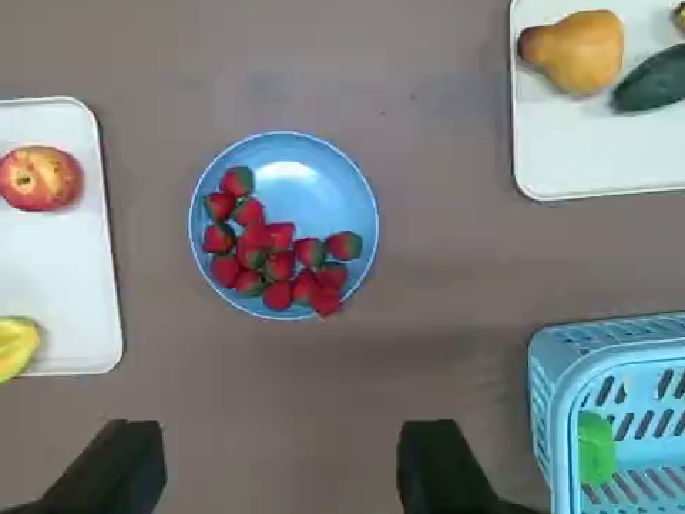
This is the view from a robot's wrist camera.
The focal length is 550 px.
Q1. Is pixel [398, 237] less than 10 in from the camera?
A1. no

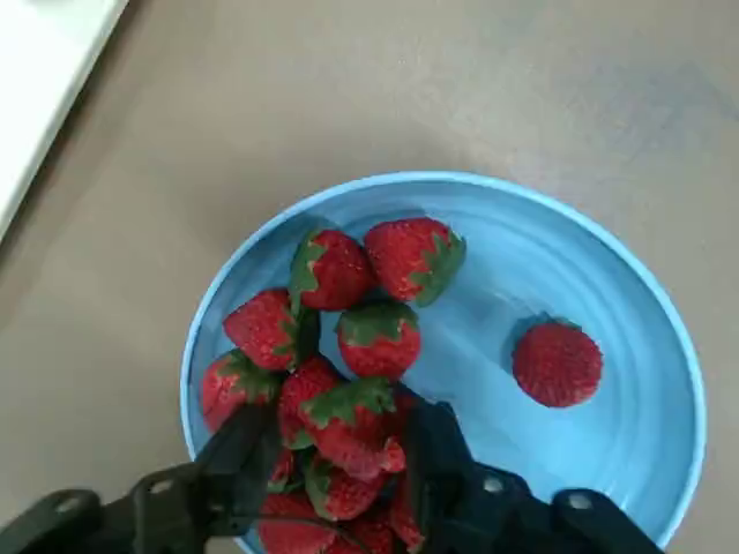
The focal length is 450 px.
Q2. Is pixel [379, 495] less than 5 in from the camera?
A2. no

